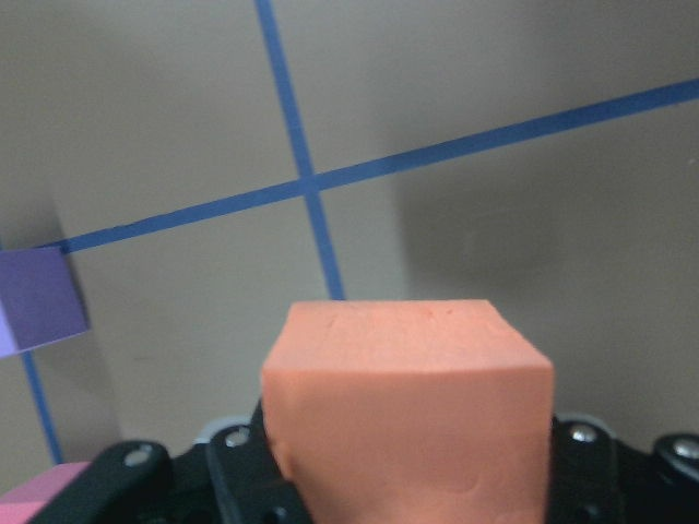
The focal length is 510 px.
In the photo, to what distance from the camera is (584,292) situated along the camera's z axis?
0.923 ft

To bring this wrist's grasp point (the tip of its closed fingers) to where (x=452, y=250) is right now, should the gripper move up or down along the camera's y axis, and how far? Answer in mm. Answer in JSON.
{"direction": "up", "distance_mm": 44}

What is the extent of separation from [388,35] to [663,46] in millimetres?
143

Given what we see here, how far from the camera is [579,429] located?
11.0 centimetres

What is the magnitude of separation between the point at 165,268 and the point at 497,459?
11.10 inches

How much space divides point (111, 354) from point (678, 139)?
0.37 metres

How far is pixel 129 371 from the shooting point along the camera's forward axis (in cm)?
34.7

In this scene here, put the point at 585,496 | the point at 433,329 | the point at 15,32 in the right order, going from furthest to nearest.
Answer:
1. the point at 15,32
2. the point at 433,329
3. the point at 585,496

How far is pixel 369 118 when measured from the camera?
0.30 metres

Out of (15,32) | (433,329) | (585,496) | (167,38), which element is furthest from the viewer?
(15,32)

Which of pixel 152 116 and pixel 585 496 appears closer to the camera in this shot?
pixel 585 496

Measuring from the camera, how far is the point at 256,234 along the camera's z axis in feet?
1.04

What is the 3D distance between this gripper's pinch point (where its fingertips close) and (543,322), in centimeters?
15.8

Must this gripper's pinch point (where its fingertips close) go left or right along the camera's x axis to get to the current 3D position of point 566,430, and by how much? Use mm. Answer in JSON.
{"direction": "right", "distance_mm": 33}

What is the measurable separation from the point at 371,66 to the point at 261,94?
6.9 cm

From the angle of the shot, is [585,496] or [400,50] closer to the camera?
[585,496]

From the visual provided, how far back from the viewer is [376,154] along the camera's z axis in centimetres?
29.7

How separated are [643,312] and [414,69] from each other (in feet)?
0.60

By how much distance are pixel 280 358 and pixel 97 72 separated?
0.988 feet

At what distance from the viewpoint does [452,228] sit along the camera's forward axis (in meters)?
0.29

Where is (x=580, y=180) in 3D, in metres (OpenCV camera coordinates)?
(0.120, -0.043, 0.276)

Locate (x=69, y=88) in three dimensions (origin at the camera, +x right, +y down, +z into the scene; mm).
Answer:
(-191, -113, 336)

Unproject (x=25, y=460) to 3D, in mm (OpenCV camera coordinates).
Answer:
(-246, 148, 375)

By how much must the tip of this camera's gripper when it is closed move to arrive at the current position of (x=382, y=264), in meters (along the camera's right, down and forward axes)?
(0.003, -0.036, 0.144)

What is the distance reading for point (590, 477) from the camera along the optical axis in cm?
9.9

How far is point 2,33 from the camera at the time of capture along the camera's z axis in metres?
0.34

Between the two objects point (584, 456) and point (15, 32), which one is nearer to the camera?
point (584, 456)
